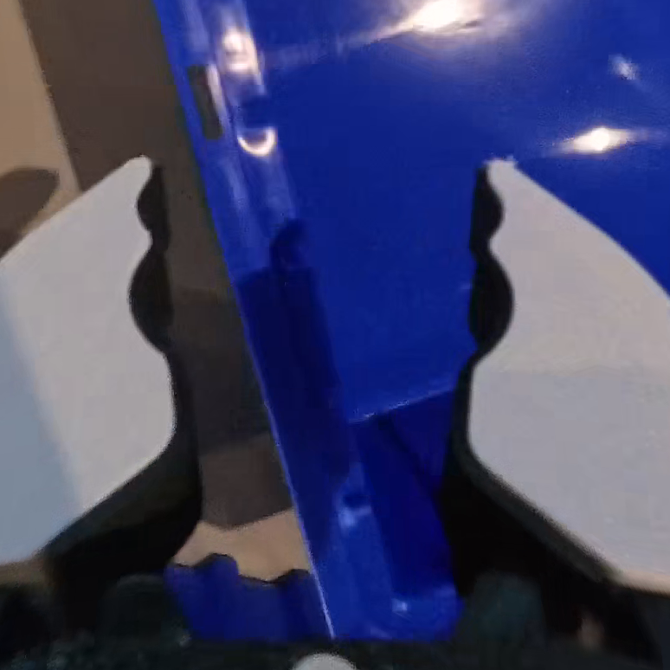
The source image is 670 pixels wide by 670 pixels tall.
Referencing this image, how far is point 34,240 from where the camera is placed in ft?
0.330

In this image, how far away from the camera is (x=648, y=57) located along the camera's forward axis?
0.251m

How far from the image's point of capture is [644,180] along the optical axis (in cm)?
26.8

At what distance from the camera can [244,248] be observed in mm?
146

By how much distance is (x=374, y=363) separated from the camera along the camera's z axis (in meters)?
0.270

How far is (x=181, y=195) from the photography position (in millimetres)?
233

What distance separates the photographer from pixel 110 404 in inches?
3.11

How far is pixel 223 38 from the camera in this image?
13.2 cm
